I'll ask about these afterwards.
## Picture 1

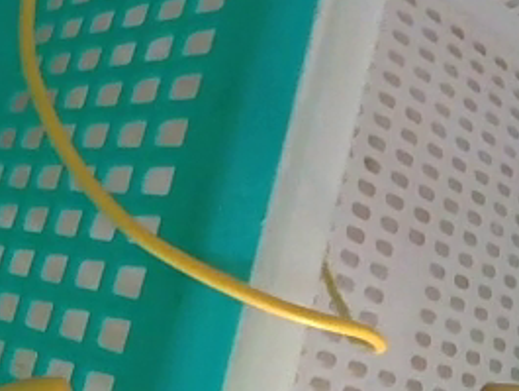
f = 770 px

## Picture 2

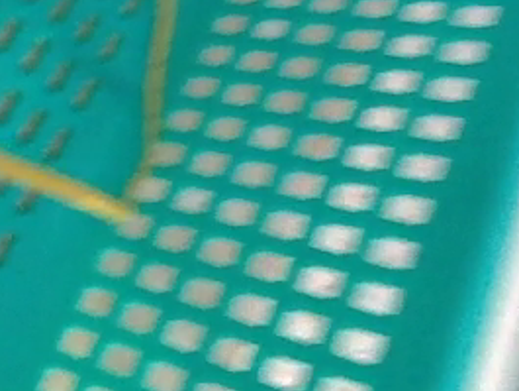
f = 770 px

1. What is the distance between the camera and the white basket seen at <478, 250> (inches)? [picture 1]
13.2in
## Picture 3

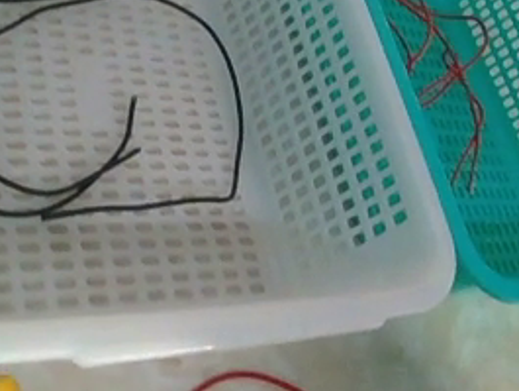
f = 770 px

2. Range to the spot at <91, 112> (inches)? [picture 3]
17.0in
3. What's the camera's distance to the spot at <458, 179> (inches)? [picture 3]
23.0in
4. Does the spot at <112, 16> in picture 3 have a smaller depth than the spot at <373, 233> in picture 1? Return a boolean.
false
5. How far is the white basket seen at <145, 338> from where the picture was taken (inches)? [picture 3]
11.0in
